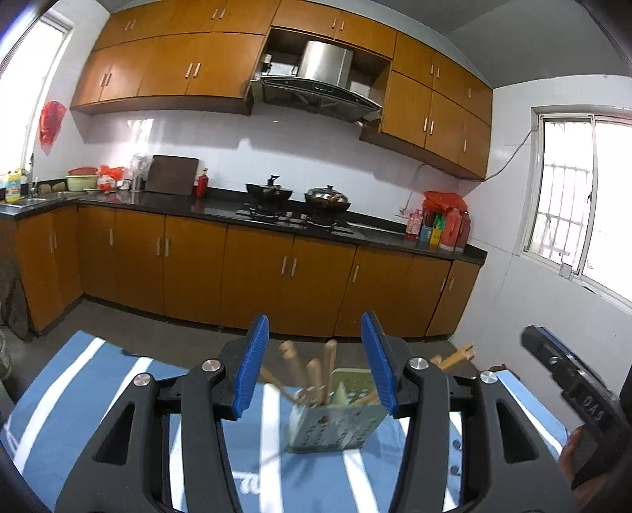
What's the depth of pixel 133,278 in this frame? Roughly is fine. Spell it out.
one hundred twenty-two centimetres
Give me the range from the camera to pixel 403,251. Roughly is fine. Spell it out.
one hundred fifty centimetres
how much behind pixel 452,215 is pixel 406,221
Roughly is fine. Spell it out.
thirty-four centimetres
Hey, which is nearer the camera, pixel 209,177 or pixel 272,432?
pixel 272,432
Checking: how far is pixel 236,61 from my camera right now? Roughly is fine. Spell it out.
one hundred twelve centimetres
